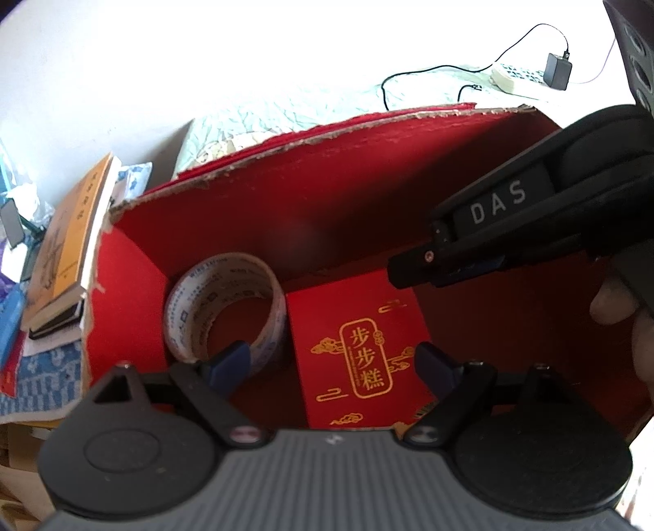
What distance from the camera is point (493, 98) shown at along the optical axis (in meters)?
0.41

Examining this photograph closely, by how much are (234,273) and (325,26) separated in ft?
1.44

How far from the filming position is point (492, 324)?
216mm

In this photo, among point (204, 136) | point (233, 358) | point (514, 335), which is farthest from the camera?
point (204, 136)

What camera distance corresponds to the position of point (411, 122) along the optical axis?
15.6cm

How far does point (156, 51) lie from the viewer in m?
0.33

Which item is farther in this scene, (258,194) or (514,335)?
(514,335)

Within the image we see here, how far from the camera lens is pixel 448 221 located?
92 mm

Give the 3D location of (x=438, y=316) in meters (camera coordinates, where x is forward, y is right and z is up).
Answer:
(0.225, 0.079, -0.035)

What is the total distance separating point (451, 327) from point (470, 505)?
0.19 metres

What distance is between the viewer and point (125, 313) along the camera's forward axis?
134mm

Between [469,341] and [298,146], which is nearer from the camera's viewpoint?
[298,146]

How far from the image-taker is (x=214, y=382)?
0.10m

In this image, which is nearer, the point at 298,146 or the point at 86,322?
the point at 86,322

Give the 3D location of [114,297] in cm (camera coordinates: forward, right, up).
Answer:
(12.8, -11.7, -1.4)

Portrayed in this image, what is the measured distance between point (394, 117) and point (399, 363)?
14.0 cm

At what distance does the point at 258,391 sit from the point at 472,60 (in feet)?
2.19

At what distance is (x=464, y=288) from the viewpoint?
0.23 meters

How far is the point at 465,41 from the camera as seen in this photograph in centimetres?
42.5

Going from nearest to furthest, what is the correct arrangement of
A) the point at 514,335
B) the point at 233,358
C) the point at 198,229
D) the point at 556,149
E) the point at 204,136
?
the point at 556,149
the point at 233,358
the point at 198,229
the point at 514,335
the point at 204,136

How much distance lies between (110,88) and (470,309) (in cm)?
62.1

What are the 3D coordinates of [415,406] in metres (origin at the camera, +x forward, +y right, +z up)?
(0.152, 0.043, -0.074)

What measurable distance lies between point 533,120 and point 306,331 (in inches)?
8.49
